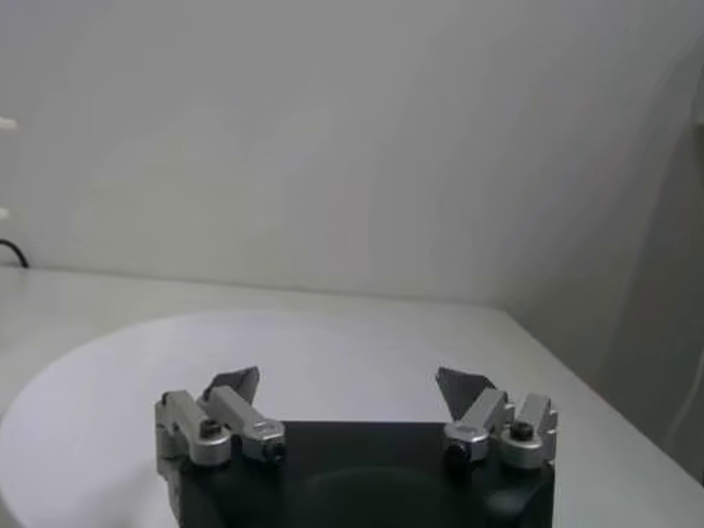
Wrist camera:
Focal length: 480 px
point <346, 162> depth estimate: 623 millimeters.
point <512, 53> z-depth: 609 millimeters.
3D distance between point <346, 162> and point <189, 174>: 204 millimeters.
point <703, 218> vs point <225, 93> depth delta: 109 millimeters.
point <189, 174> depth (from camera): 608 millimeters.
